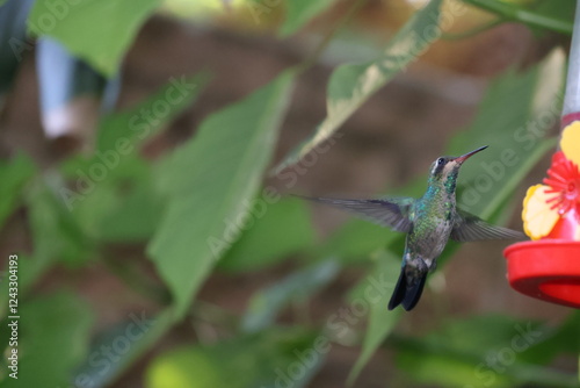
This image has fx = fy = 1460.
Operator: In the real world, how long is the hovering hummingbird @ 426,224 in centimeters? Round it. Don't use digits.
Robot: Nine centimetres
Operator: depth check: the green leaf @ 215,186 vs the hovering hummingbird @ 426,224, which is farther
Robot: The green leaf
